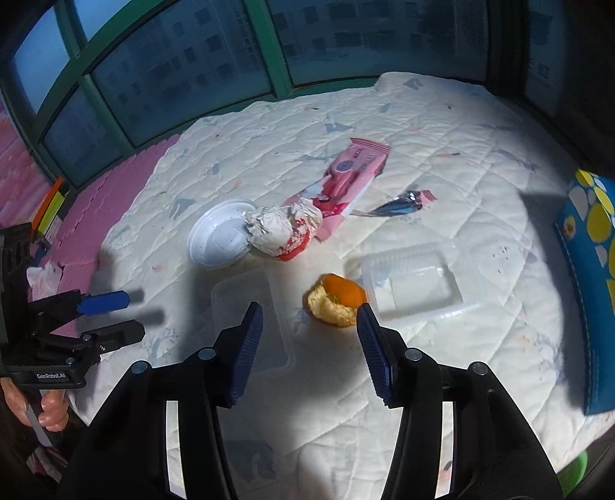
Estimate how far from the lens the orange peel seen at (336, 302) is. Use cm. Roughly is fine. Just the number.
17

Estimate how far from the lens the surface at (370, 413) is. Use cm. Roughly is fine. Just the number.
13

Estimate how far from the lens the foil scrap seen at (404, 206) is. Use cm. Roughly is fine. Just the number.
23

Estimate how far from the lens the white plastic lid seen at (219, 240) is. Use cm. Roughly is fine. Just the number.
26

Estimate how far from the lens the crumpled paper ball seen at (281, 231) is. Use cm. Roughly is fine. Just the number.
19

Estimate how far from the lens the surface at (281, 202) is. Use cm. Roughly is fine. Just the number.
27

which is deeper the surface at (229, 334) or the surface at (225, 60)
surface at (225, 60)

